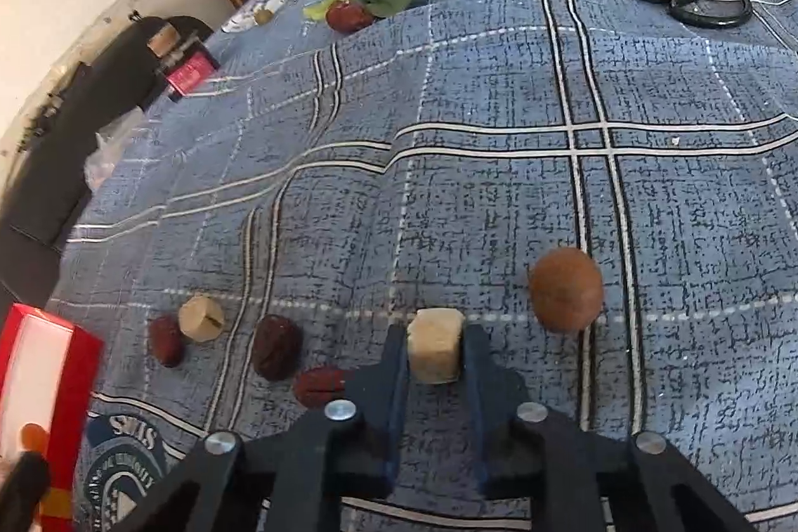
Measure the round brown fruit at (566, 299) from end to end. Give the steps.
Actual span ≈ 2.6 cm
Opposite edges: (566, 246), (566, 334)
Span in pixels = 334 - 246 = 88 px
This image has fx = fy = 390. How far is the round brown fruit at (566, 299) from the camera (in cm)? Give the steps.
Depth = focal length * actual span / span in pixels = 390 * 2.6 / 88 = 11.5 cm
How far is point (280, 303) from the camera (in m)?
0.16
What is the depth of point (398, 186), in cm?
16.7
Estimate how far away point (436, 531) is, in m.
0.10
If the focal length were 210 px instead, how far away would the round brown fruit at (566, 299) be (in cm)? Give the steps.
Depth = focal length * actual span / span in pixels = 210 * 2.6 / 88 = 6.2 cm
